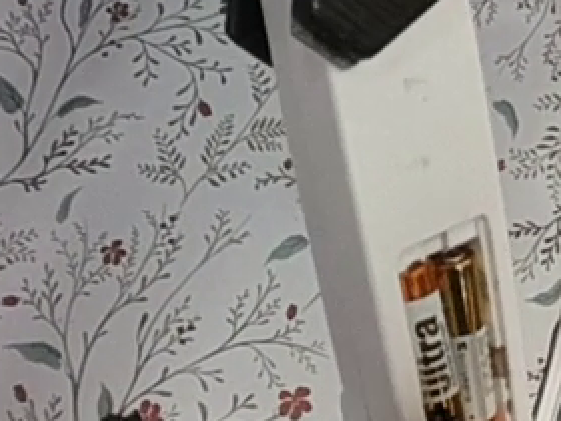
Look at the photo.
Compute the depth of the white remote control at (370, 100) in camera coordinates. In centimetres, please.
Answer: about 11 centimetres
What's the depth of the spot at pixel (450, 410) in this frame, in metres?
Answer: about 0.13 metres
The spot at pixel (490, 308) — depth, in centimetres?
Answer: about 13 centimetres
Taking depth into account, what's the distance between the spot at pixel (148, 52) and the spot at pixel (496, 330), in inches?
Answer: about 13 inches
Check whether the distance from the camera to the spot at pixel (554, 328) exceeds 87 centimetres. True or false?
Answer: false
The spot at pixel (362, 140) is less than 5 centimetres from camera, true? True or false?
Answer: false
